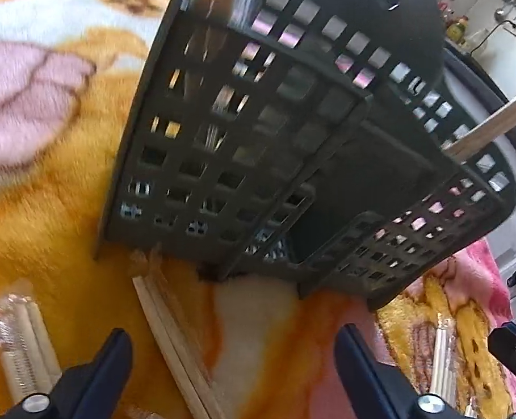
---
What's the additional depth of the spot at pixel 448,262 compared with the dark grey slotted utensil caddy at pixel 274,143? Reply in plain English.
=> It's 176 millimetres deeper.
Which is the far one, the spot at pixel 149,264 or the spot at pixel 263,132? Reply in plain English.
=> The spot at pixel 149,264, by depth.
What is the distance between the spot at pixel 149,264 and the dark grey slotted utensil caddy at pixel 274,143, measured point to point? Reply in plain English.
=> They're about 75 millimetres apart.
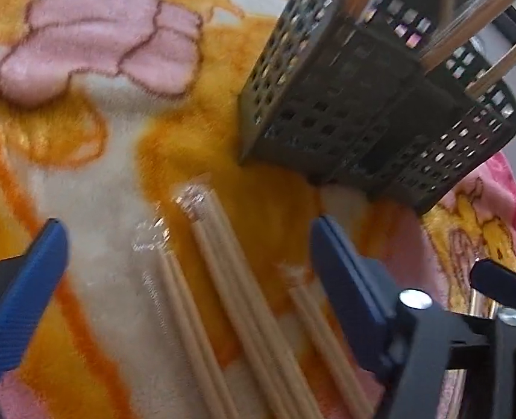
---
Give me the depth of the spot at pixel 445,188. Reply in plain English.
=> 269 millimetres from the camera.
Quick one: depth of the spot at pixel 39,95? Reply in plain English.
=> 169 millimetres.
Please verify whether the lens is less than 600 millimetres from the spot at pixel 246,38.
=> Yes
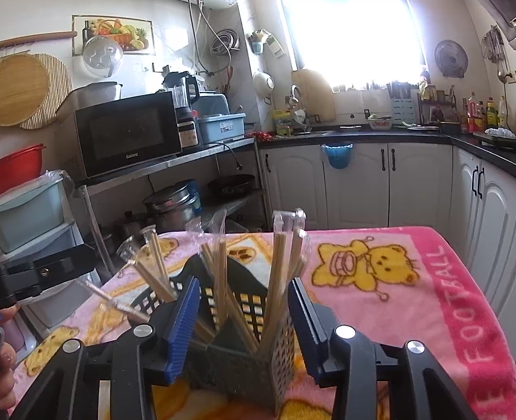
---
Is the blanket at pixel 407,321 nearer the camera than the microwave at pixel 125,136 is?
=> Yes
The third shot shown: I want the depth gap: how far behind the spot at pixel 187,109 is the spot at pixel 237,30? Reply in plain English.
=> I'd say 470 millimetres.
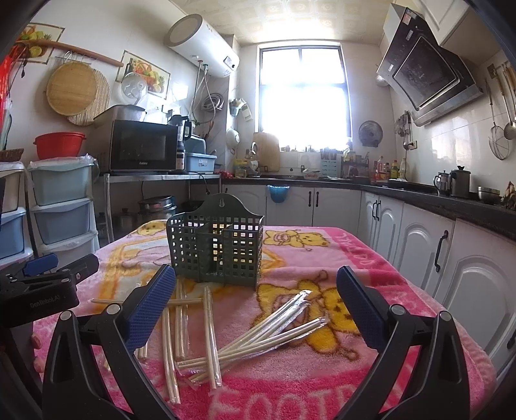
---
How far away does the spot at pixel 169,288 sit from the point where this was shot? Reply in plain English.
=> It's 101 millimetres away.
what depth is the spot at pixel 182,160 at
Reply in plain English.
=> 1244 millimetres or so.
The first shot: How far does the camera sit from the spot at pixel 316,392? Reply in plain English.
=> Roughly 149 millimetres from the viewpoint.
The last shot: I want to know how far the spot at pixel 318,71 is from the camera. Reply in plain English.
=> The spot at pixel 318,71 sits about 1978 millimetres away.
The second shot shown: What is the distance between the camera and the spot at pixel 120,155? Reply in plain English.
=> Around 181 millimetres.
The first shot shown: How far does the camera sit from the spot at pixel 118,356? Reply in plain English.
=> I'd say 91 millimetres.
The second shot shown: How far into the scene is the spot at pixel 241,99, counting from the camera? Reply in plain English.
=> Close to 251 millimetres.
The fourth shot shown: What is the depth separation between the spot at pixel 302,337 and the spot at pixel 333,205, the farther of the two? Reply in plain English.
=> That's about 1346 millimetres.
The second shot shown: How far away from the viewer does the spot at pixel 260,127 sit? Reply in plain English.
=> Maybe 206 millimetres.
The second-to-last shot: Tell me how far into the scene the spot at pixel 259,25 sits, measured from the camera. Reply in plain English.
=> Looks like 1776 millimetres.
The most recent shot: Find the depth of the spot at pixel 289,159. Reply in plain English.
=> That's 2168 millimetres.
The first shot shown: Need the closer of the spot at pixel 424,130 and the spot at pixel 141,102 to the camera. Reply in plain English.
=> Going with the spot at pixel 141,102.
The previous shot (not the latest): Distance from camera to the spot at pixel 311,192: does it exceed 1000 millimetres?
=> Yes
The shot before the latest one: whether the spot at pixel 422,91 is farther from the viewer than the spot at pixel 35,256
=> Yes
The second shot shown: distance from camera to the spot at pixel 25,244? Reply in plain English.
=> Looks like 135 millimetres.
